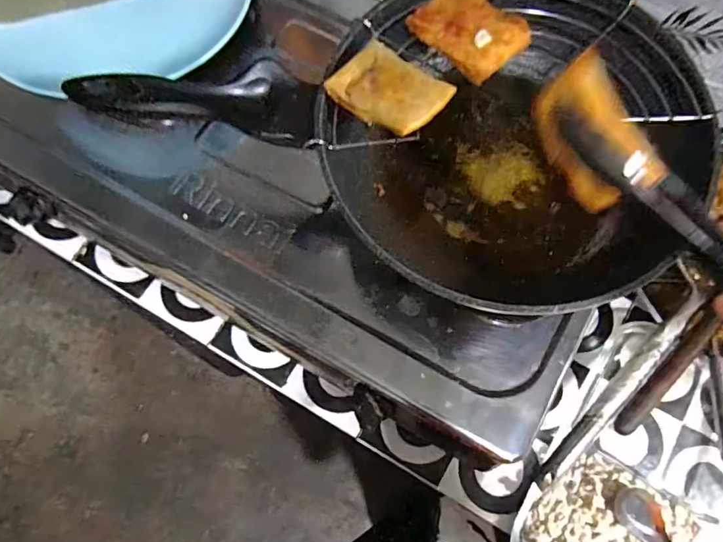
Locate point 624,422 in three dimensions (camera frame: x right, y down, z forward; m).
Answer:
(0.247, 0.142, 0.442)

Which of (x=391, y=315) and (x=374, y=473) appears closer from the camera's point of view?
(x=391, y=315)

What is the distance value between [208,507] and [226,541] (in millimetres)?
91

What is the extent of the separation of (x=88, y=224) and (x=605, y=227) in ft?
1.71

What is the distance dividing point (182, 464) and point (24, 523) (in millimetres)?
359

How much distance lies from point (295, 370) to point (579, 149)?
37.3 centimetres

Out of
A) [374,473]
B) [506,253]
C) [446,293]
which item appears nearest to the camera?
[446,293]

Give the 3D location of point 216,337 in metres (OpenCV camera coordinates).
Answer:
(-0.161, 0.076, 0.575)

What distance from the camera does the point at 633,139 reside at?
30.6 cm

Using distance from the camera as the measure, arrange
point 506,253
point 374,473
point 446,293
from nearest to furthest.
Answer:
point 446,293
point 506,253
point 374,473

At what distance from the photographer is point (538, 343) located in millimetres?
432

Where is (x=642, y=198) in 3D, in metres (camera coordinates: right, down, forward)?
(0.180, -0.046, 0.306)

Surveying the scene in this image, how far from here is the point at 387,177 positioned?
1.477 feet

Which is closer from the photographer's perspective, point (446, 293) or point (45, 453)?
point (446, 293)

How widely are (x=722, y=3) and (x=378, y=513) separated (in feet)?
3.68

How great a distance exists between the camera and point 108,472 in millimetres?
1243

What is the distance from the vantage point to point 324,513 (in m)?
1.19

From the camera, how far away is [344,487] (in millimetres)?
1197

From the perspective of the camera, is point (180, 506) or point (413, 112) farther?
point (180, 506)

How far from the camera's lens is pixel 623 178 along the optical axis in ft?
1.03

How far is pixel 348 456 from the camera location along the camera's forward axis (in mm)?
1213

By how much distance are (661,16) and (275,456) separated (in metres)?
1.17

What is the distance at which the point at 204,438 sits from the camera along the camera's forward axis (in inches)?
49.85
